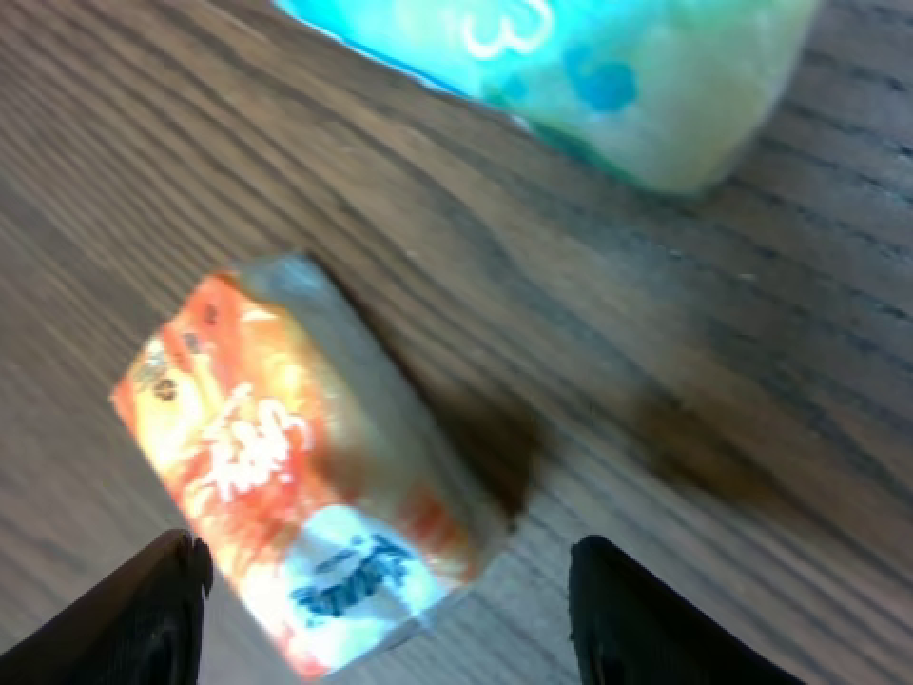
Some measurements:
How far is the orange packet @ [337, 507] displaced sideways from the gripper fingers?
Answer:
Left: 1.2 cm.
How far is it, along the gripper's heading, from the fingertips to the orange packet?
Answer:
1.8 cm.
